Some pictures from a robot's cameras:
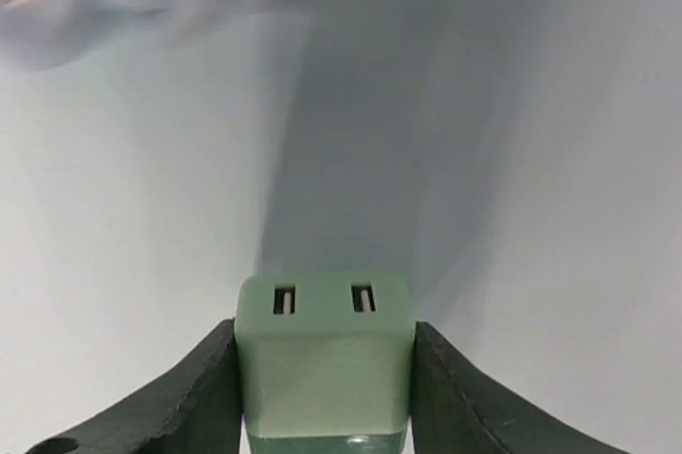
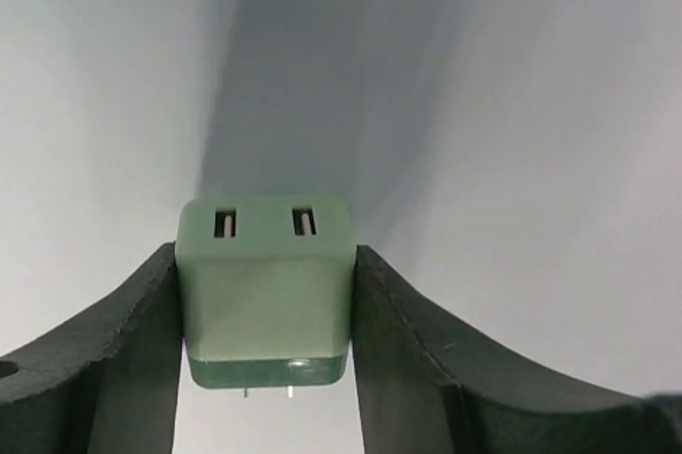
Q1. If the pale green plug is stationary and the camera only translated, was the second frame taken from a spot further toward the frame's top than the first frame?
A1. No

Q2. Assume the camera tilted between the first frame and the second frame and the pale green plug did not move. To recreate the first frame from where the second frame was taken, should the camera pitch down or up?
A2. Up

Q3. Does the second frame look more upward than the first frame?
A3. No

